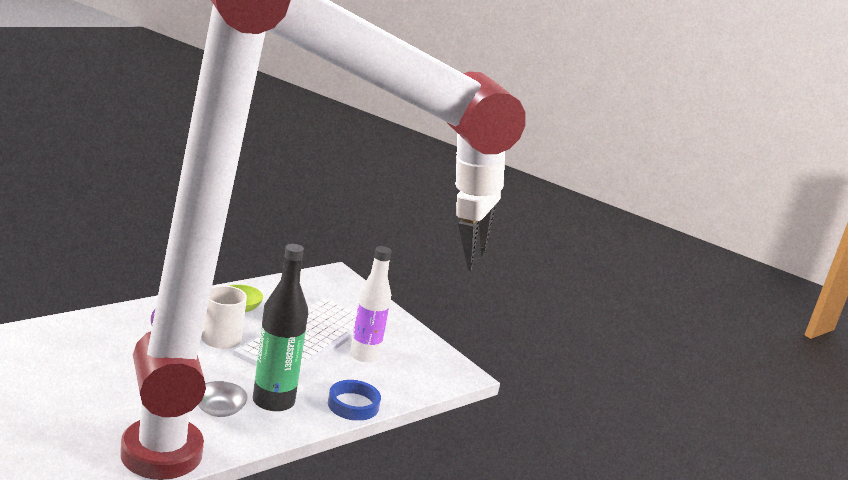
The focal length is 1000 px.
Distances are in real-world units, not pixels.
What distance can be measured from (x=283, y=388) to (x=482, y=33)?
11.687ft

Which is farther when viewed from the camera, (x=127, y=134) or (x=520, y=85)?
(x=520, y=85)

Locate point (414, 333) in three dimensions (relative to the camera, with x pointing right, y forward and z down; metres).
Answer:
(-0.020, 2.078, 0.195)

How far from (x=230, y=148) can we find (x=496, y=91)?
15.29 inches

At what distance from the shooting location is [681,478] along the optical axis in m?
2.882

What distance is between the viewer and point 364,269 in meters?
3.745

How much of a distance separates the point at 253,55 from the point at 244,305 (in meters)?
0.693

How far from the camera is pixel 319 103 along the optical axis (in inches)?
216.88

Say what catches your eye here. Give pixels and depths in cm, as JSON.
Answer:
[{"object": "mug", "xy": [224, 317], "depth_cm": 186.6}, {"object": "bottle", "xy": [282, 338], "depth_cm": 168.1}]

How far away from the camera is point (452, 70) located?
144.0cm

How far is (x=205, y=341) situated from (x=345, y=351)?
271 millimetres

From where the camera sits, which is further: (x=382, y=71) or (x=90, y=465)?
(x=90, y=465)

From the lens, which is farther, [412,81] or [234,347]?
[234,347]

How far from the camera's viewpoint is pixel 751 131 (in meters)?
4.399

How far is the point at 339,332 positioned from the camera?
199.4cm

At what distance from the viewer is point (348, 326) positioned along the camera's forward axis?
6.633 feet

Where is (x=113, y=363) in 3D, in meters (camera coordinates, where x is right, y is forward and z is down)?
(-0.556, 1.787, 0.221)

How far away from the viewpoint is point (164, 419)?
1.509 m
